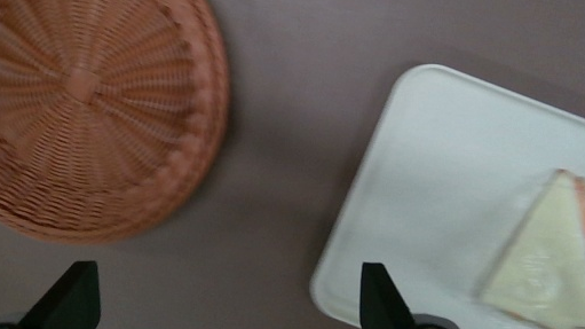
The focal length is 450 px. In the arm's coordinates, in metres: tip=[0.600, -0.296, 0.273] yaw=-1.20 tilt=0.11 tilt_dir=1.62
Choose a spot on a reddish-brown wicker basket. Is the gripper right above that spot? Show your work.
Reddish-brown wicker basket: pixel (69, 68)
Going straight down, the gripper lands at: (282, 142)
Gap right in the picture ≈ -0.206 m
Gap up in the picture ≈ 0.074 m
Picture right, in the arm's axes = (cos(yaw), sin(yaw)) = (cos(-1.20), sin(-1.20)) = (0.362, -0.932)
Picture up, in the arm's axes = (-sin(yaw), cos(yaw)) = (0.932, 0.362)
Move = gap right × picture right + gap up × picture up = -0.206 × (0.362, -0.932) + 0.074 × (0.932, 0.362) = (-0.006, 0.219) m
Target = tip + move = (0.600, -0.296) + (-0.006, 0.219) = (0.594, -0.077) m
Distance to move = √((-0.006)² + 0.219²) = 0.219 m
Lined up (within 0.02 m)? 0.219 ≥ 0.02, so no
